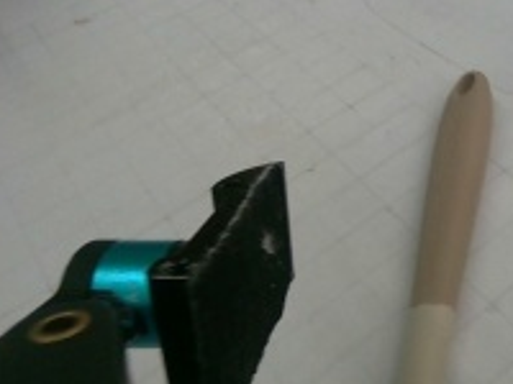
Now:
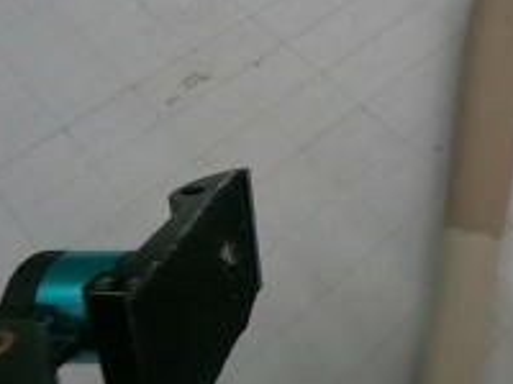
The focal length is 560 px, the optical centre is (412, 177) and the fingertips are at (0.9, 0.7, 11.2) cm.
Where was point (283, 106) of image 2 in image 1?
[327, 205]
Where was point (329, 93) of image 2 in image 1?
[364, 194]
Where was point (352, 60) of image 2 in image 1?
[383, 168]
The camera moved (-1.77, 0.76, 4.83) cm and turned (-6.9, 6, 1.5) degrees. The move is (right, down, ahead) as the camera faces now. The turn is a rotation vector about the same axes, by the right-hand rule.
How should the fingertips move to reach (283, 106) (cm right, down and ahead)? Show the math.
Same point in image 1: (327, 205)
Lens distortion: small
With the camera's turn undone = (327, 205) rotated by (6.9, -6, -1.5) degrees = (266, 140)
Shift in y = 140 - 106 = 34 px
Pixels from centre = 140 - 177 = -37 px
Depth = (focal length · move down - pixels from centre · move ahead) / shift = (560 · 0.76 - (-37) · 4.83) / 34 = (425.6 - (-178.71)) / 34 = 604.31 / 34 = 17.8 cm
Right of the camera = (x - centre x) · depth / focal length = (283 - 412) · 17.8 / 560 = -4.1 cm
Down from the camera = (y - centre y) · depth / focal length = (106 - 177) · 17.8 / 560 = -2.3 cm
Offset = (right, down, depth) - fingertips = (-4.1, -2.3, 17.8) - (0.9, 0.7, 11.2) = (-5.0, -3.0, 6.6) cm
Between the fingers? no
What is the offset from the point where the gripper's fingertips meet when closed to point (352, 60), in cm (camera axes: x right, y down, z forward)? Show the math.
Same point in image 1: (383, 168)
Lens distortion: small
With the camera's turn undone = (383, 168) rotated by (6.9, -6, -1.5) degrees = (322, 101)
Shift in y = 101 - 60 = 41 px
Pixels from centre = 101 - 177 = -76 px
Depth = (focal length · move down - pixels from centre · move ahead) / shift = (560 · 0.76 - (-76) · 4.83) / 41 = (425.6 - (-367.08)) / 41 = 792.68 / 41 = 19.3 cm
Right of the camera = (x - centre x) · depth / focal length = (352 - 412) · 19.3 / 560 = -2.1 cm
Down from the camera = (y - centre y) · depth / focal length = (60 - 177) · 19.3 / 560 = -4.0 cm
Offset = (right, down, depth) - fingertips = (-2.1, -4.0, 19.3) - (0.9, 0.7, 11.2) = (-3.0, -4.7, 8.1) cm
Between the fingers? no
